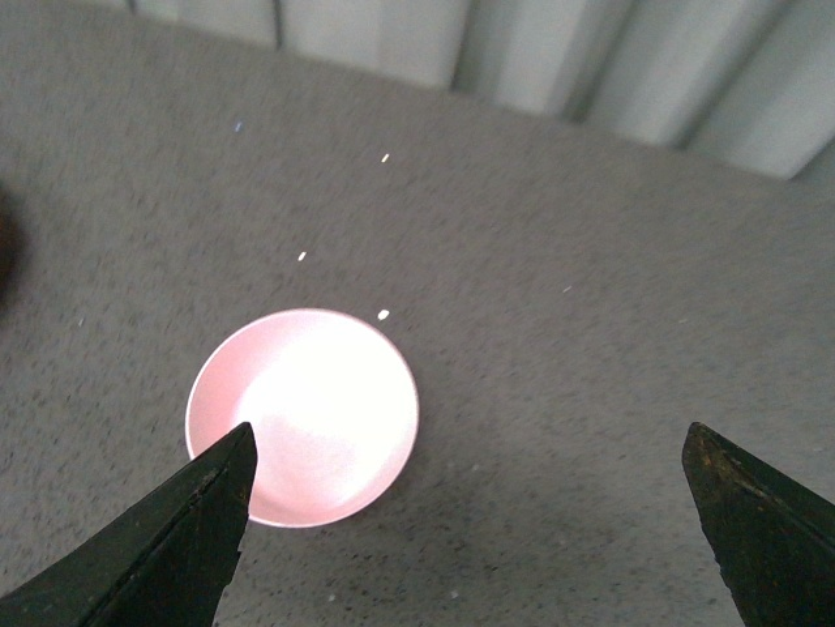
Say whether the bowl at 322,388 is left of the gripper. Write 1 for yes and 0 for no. 1
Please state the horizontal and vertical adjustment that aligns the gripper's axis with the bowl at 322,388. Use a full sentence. The sideways and vertical offset from the gripper's axis to the bowl at 322,388 is 6.9 cm left and 13.5 cm down.
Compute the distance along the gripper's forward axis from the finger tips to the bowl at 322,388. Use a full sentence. To be level with the bowl at 322,388, the gripper must still advance 19.0 cm.
